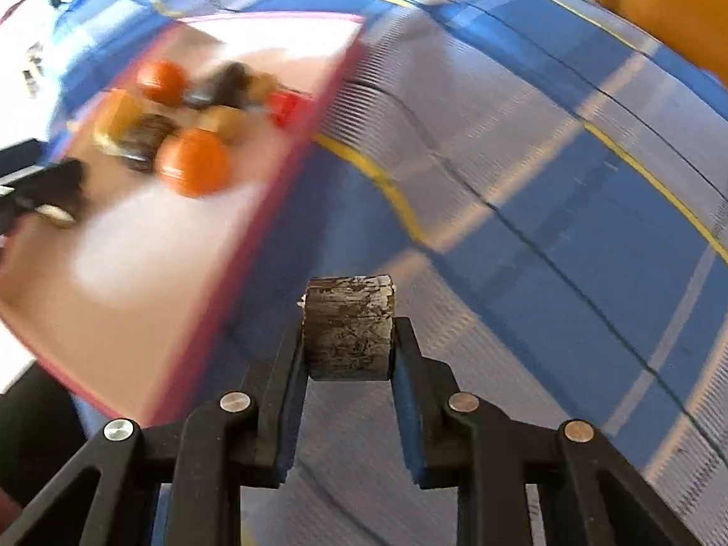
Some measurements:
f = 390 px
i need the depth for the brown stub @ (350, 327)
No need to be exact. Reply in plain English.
The brown stub @ (350, 327) lies at roughly 11 cm from the camera.

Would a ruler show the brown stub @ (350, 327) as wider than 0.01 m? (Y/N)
Y

